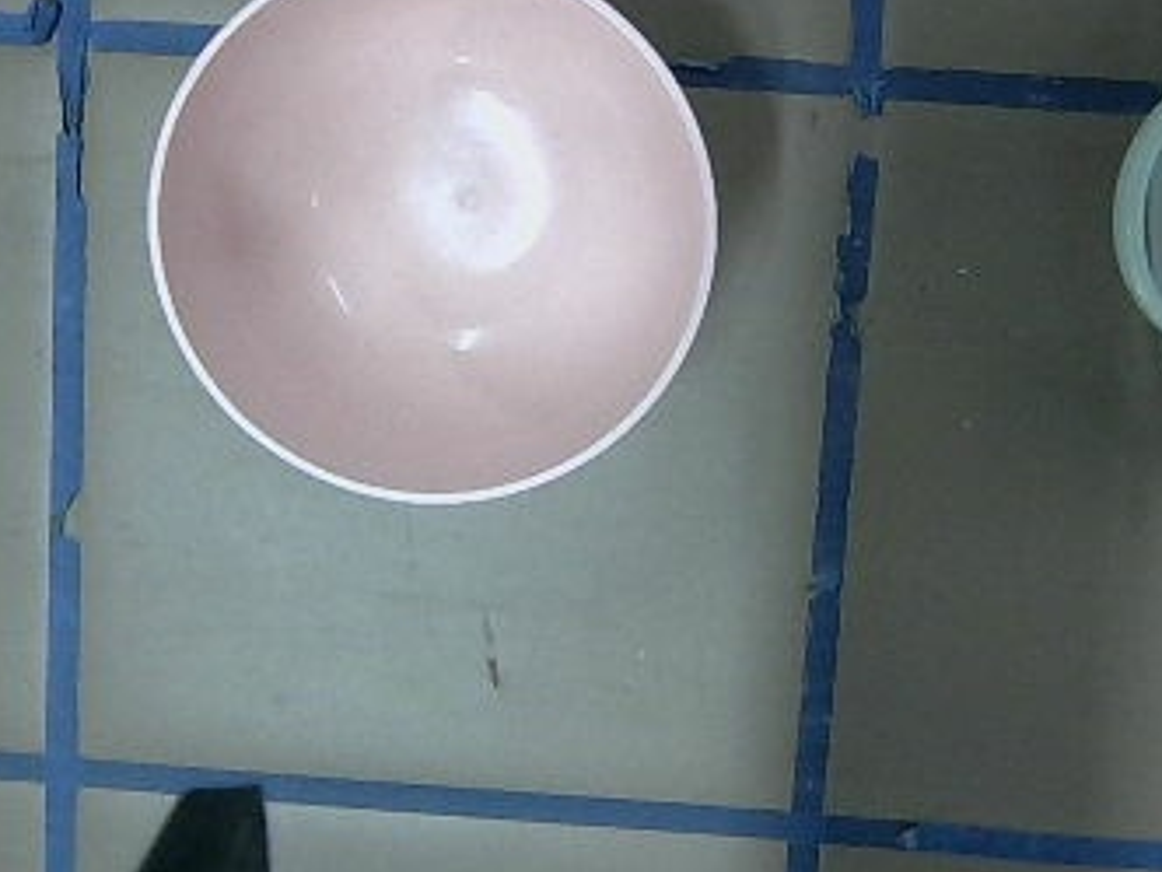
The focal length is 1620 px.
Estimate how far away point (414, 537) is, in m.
0.51
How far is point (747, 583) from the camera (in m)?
0.50
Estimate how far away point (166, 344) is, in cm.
50.0
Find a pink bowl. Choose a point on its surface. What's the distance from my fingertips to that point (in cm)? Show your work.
Where the fingertips would meet: pixel (750, 821), depth ≈ 16.0 cm
Pink bowl: pixel (432, 197), depth ≈ 48.2 cm
Forward = object depth - fingertip depth = 48.2 - 16.0 = 32.2 cm
Right of the fingertips ≈ -7.1 cm
Down from the fingertips ≈ -6.8 cm
Total distance = sqrt(forward^2 + right^2 + down^2) = sqrt(32.2^2 + (-7.1)^2 + (-6.8)^2) = 33.7 cm
